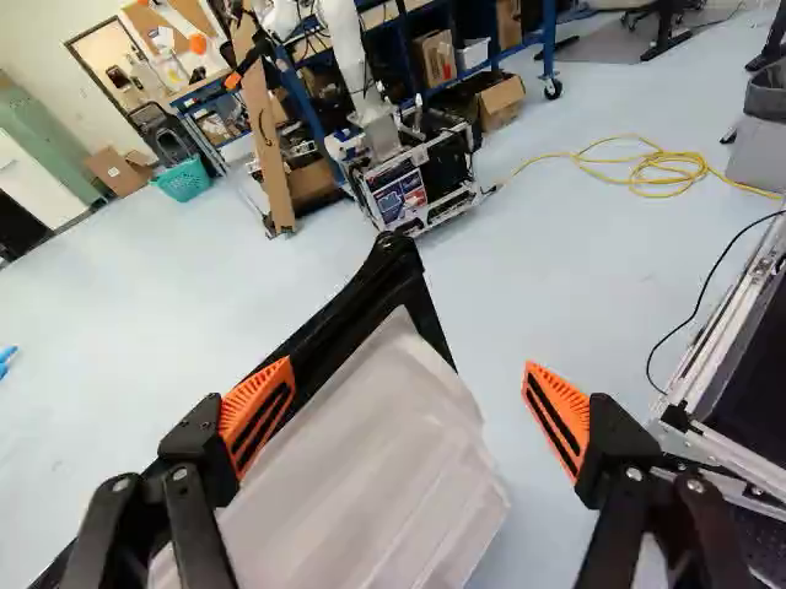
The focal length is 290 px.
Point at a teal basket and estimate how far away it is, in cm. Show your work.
Position in the image: (184, 180)
Edge pixels: (165, 191), (206, 171)
Apparent size = √((206 − 165)² + (191 − 171)²) = 46 px
Physical size ≈ 47.6 cm
Depth = focal length × physical size / apparent size = 290 × 47.6 / 46 = 300.1 cm
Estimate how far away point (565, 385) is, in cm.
15.0
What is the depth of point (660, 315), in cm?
95.1
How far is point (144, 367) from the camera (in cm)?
157.0
